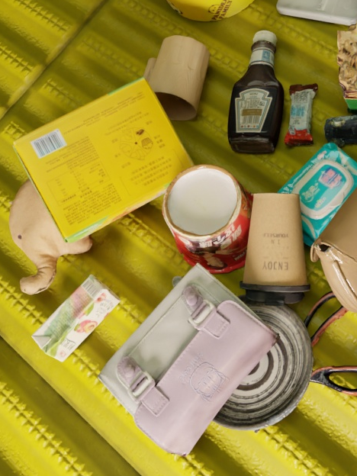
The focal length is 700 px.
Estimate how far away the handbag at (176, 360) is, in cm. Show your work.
Edges: (244, 304), (136, 426)
True span ≈ 20.7 cm
Apparent span = √((244 - 136)² + (426 - 304)²) = 163 px
Depth = focal length × true span / apparent span = 700 × 20.7 / 163 = 88.9 cm
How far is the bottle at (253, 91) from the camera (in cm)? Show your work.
Edges: (266, 30), (250, 153)
True span ≈ 18.8 cm
Apparent span = √((266 - 250)² + (153 - 30)²) = 124 px
Depth = focal length × true span / apparent span = 700 × 18.8 / 124 = 106.1 cm
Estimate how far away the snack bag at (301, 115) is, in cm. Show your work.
Edges: (304, 84), (298, 146)
True span ≈ 9.1 cm
Apparent span = √((304 - 298)² + (146 - 84)²) = 62 px
Depth = focal length × true span / apparent span = 700 × 9.1 / 62 = 102.7 cm
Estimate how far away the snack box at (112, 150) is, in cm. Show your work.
Edges: (39, 195), (171, 124)
True span ≈ 21.2 cm
Apparent span = √((171 - 39)² + (195 - 124)²) = 150 px
Depth = focal length × true span / apparent span = 700 × 21.2 / 150 = 98.9 cm
